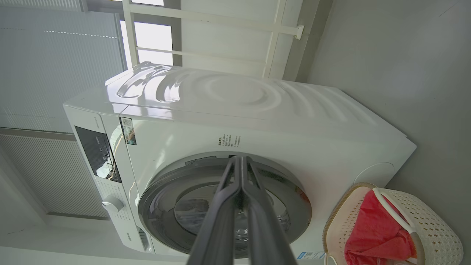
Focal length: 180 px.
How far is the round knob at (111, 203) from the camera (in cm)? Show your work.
Actual span ≈ 5.7 cm
Endpoints: (105, 197), (119, 211)
Span in the image = √((119 − 105)² + (211 − 197)²) = 20 px
Distance from the camera = focal length × actual span / span in the image = 180 × 5.7 / 20 = 51.3 cm
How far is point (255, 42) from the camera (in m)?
1.087
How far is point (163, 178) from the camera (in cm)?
40.4
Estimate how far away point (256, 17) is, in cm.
103.0
